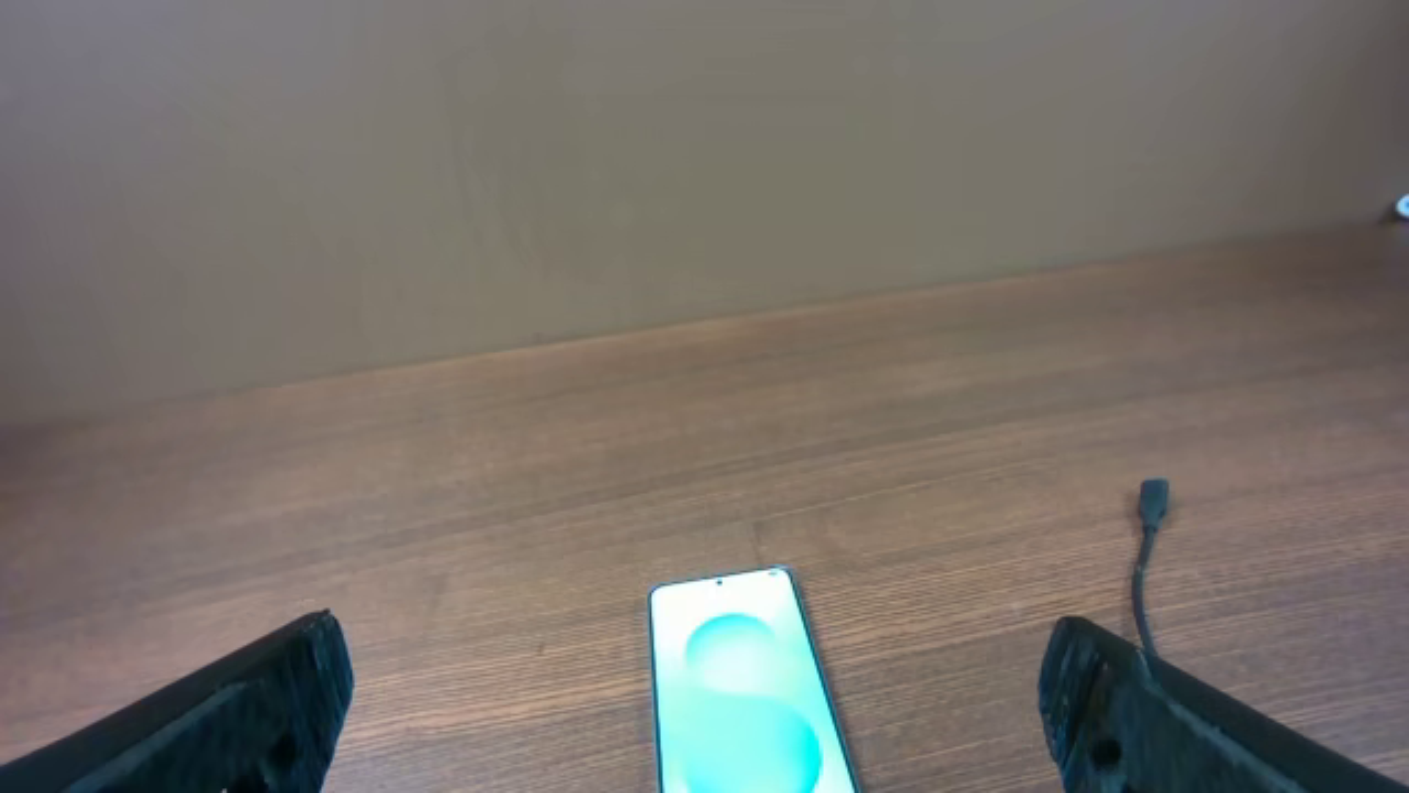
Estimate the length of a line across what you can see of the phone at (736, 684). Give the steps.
Physical size: about 6.8 cm
Edges: (655, 689), (822, 679)
Size in the image = sqrt((822 - 655)^2 + (689 - 679)^2) = 167 px
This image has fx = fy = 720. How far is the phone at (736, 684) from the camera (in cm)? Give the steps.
Depth = focal length * physical size / size in the image = 720 * 6.8 / 167 = 29.3 cm
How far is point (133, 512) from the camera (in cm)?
45.1
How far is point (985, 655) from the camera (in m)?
0.299
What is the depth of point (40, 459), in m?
0.521
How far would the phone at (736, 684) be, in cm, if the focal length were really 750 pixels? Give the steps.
Depth = focal length * physical size / size in the image = 750 * 6.8 / 167 = 30.5 cm
